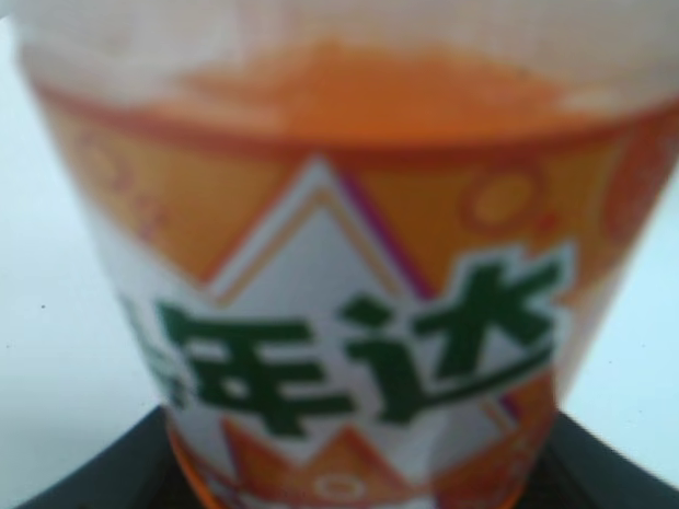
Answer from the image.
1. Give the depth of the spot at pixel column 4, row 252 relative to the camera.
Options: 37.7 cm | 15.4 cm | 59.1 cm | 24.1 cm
24.1 cm
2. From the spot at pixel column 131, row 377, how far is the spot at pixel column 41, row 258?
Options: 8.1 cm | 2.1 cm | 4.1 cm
8.1 cm
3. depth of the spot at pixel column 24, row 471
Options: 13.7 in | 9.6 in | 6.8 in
6.8 in
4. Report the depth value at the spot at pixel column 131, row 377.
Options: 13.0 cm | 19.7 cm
19.7 cm
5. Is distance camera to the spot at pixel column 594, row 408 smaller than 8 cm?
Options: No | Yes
No
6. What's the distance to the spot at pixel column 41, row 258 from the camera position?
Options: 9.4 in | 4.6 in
9.4 in
